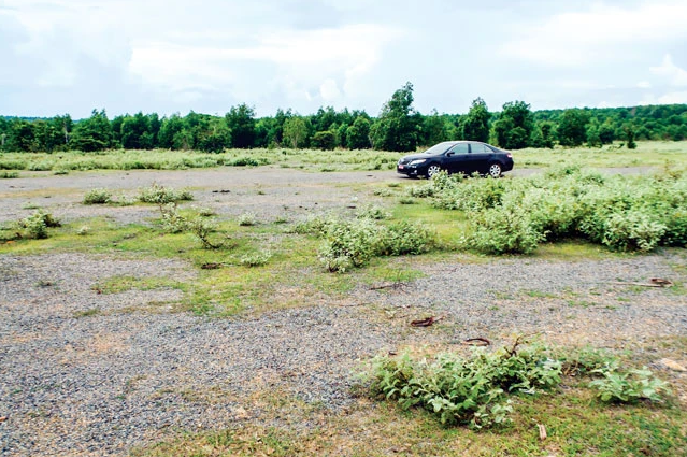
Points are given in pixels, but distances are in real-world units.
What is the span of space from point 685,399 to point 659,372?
1.49ft

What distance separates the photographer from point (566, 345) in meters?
4.98

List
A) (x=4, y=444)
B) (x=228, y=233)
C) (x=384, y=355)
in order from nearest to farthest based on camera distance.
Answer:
(x=4, y=444) → (x=384, y=355) → (x=228, y=233)

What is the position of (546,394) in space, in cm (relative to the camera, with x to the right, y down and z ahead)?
(163, 133, 411)

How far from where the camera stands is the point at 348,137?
78.6 meters

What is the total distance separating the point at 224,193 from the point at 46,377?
13909mm

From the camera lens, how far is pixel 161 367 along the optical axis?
4.62 m

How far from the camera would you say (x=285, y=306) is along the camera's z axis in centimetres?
624

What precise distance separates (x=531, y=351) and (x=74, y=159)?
39.3 m

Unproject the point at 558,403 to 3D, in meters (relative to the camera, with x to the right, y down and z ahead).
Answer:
(1.67, 1.36, 3.97)

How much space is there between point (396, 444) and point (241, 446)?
3.45 ft

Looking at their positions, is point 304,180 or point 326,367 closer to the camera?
point 326,367

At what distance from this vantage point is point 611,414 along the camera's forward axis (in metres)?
3.78

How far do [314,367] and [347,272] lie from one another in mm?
3295

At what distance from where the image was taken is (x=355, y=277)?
24.7ft

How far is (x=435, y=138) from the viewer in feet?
251

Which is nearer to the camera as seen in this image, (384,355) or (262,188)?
(384,355)

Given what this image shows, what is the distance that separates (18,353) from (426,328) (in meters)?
4.06

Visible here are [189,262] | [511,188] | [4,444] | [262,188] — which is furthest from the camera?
[262,188]

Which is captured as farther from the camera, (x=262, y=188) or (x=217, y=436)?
(x=262, y=188)

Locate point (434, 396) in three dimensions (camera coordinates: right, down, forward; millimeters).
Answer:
(709, 1302, 3967)

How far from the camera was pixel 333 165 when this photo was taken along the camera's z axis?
115 feet

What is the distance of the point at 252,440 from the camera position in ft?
11.6
